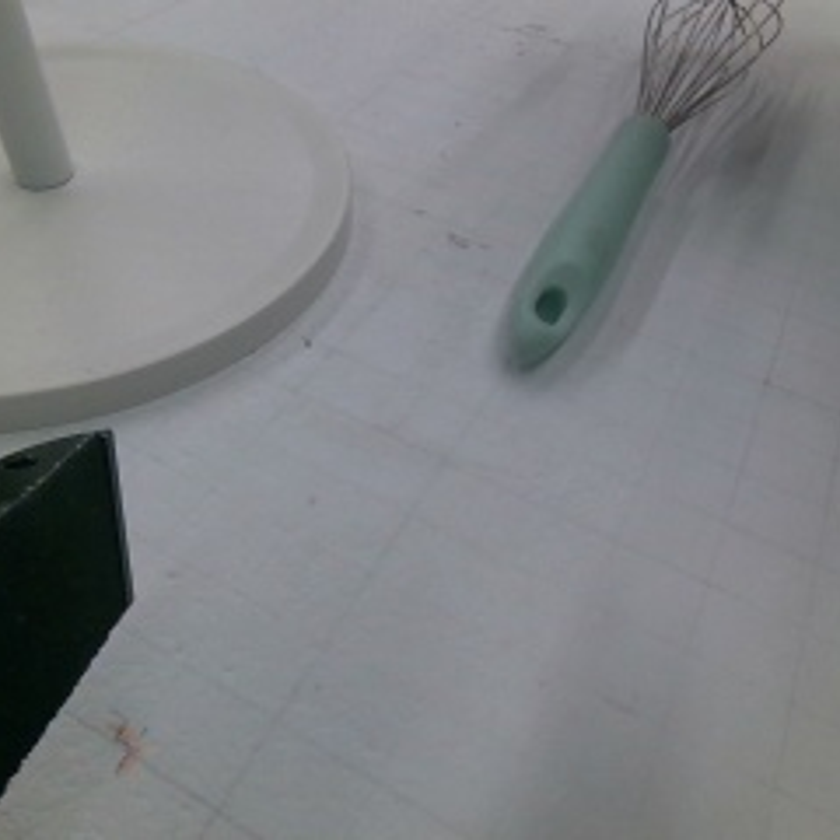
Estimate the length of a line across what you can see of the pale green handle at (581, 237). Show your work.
Physical size ~ 2.2 cm
Opposite edges: (555, 222), (616, 257)
Size in pixels = sqrt((616 - 555)**2 + (257 - 222)**2) = 70 px
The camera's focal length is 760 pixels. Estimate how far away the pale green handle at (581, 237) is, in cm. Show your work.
Distance = focal length * physical size / size in pixels = 760 * 2.2 / 70 = 23.9 cm
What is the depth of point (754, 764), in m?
0.156
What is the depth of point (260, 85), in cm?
31.4
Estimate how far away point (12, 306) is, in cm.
21.5
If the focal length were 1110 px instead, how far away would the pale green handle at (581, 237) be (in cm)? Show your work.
Distance = focal length * physical size / size in pixels = 1110 * 2.2 / 70 = 34.9 cm
